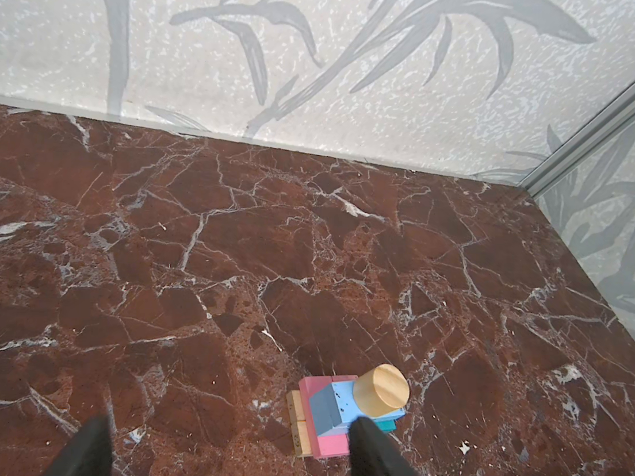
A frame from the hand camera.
Operator: Depth to the surface at (310, 364), please. Report lengths in m. Tell me briefly.
Robot: Depth: 0.411 meters.
Operator: Estimate depth: the light blue block located at (333, 406). Report lengths in m. Tell me briefly.
Robot: 0.323 meters, roughly.
Operator: Which is farther out, the surface at (134, 471) or the surface at (455, 233)? Tell me briefly.
Robot: Looks like the surface at (455, 233).
